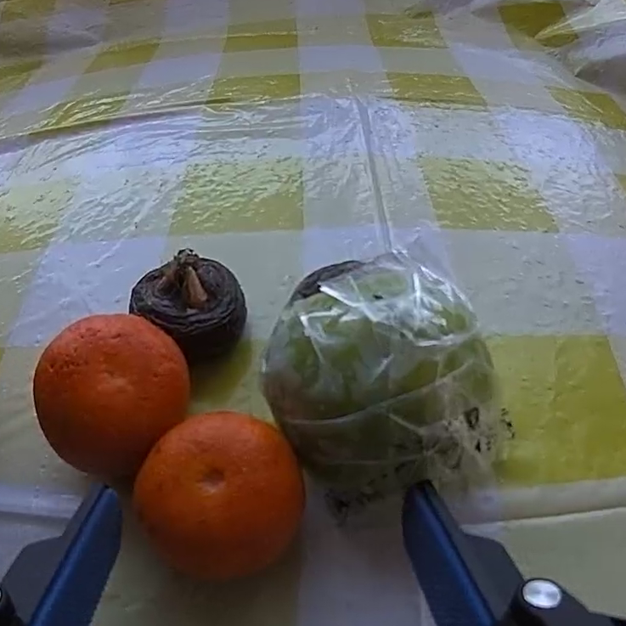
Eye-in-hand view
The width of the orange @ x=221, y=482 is 0.038 metres.
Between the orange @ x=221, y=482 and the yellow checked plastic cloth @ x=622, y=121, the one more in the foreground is the orange.
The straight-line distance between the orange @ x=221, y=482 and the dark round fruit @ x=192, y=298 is 0.067 metres.
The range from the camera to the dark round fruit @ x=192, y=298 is 0.158 metres.
